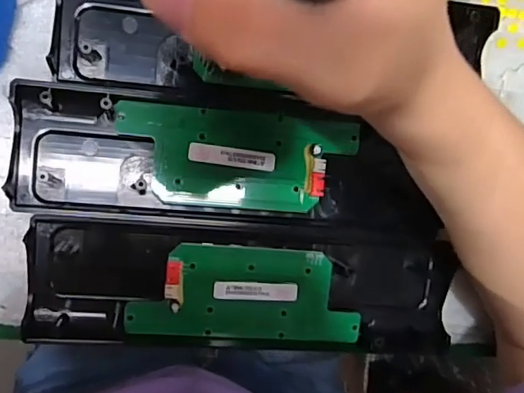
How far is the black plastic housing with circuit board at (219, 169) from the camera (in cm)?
28.6
